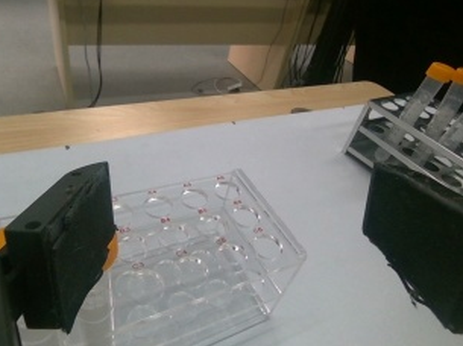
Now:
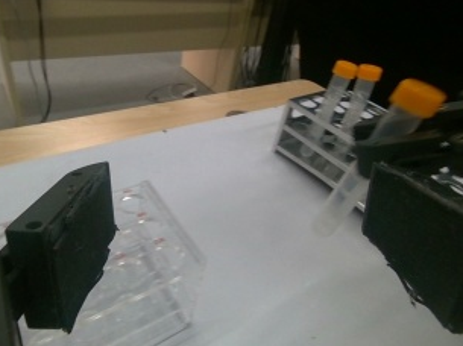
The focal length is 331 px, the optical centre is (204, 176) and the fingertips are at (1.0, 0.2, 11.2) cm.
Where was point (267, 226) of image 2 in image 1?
[342, 228]
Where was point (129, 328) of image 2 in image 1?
[220, 314]
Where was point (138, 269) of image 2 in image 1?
[239, 256]
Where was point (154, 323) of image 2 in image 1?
[242, 312]
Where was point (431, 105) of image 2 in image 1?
out of view
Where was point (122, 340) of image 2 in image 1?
[210, 325]
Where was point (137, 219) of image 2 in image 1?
[233, 206]
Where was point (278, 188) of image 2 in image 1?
[352, 190]
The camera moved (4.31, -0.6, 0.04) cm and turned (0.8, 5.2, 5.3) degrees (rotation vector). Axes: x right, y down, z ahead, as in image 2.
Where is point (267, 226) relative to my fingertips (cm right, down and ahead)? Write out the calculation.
Match in image 1: (342, 228)
Lens distortion: small
Corrected for the turn = (342, 228) rotated by (-0.8, -5.2, -5.3) degrees = (312, 220)
Shift in x = 312 - 267 = 45 px
Pixels from centre = 312 - 204 = 108 px
Depth = (focal length * move right - pixels from centre * move ahead) / shift = (331 * 4.31 - 108 * 0.04) / 45 = (1426.61 - 4.32) / 45 = 1422.29 / 45 = 31.6 cm
Right of the camera = (x - centre x) * depth / focal length = (267 - 204) * 31.6 / 331 = 6.0 cm
Down from the camera = (y - centre y) * depth / focal length = (226 - 176) * 31.6 / 331 = 4.8 cm
From the fingertips = (right, down, depth) - fingertips = (6.0, 4.8, 31.6) - (1.0, 0.2, 11.2) = (5.0, 4.6, 20.4) cm
Is that point where the fingertips would close? no
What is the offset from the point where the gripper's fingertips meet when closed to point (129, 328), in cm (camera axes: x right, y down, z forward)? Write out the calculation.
Match in image 1: (220, 314)
Lens distortion: small
Corrected for the turn = (220, 314) rotated by (-0.8, -5.2, -5.3) degrees = (203, 318)
Shift in x = 203 - 129 = 74 px
Pixels from centre = 203 - 204 = -1 px
Depth = (focal length * move right - pixels from centre * move ahead) / shift = (331 * 4.31 - (-1) * 0.04) / 74 = (1426.61 - (-0.04)) / 74 = 1426.65 / 74 = 19.3 cm
Right of the camera = (x - centre x) * depth / focal length = (129 - 204) * 19.3 / 331 = -4.4 cm
Down from the camera = (y - centre y) * depth / focal length = (328 - 176) * 19.3 / 331 = 8.9 cm
From the fingertips = (right, down, depth) - fingertips = (-4.4, 8.9, 19.3) - (1.0, 0.2, 11.2) = (-5.4, 8.7, 8.1) cm
Is that point where the fingertips would close? no
